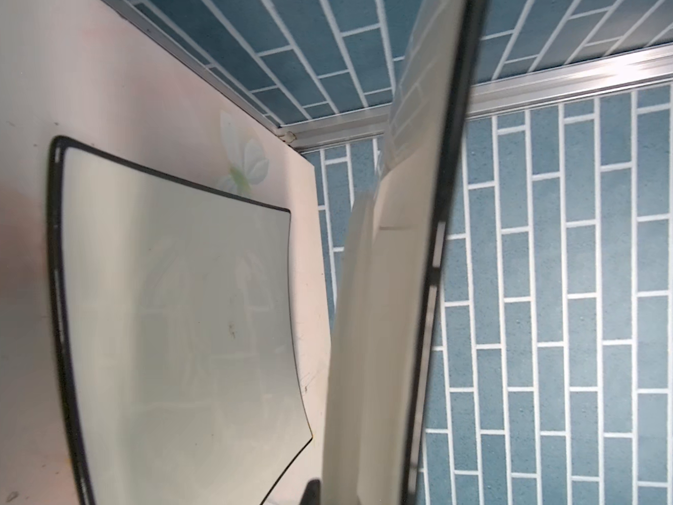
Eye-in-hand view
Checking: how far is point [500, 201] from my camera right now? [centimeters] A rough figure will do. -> roughly 48 centimeters
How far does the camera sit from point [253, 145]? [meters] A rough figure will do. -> roughly 0.34 meters
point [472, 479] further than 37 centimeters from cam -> yes
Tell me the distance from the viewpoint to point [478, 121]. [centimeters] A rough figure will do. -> roughly 49 centimeters
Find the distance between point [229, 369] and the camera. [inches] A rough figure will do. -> roughly 10 inches
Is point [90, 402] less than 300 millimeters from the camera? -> yes
